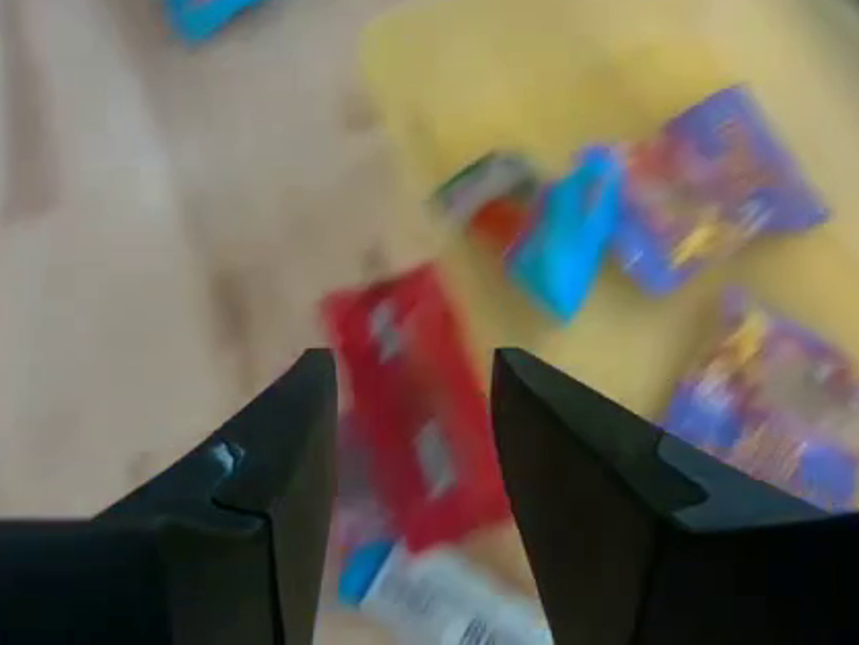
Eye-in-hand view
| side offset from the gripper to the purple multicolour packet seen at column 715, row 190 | 13.4 cm right. |
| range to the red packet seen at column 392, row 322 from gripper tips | 16.8 cm. |
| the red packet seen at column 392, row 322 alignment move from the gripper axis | 0.2 cm left, 6.1 cm down. |
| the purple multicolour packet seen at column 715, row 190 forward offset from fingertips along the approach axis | 17.9 cm. |
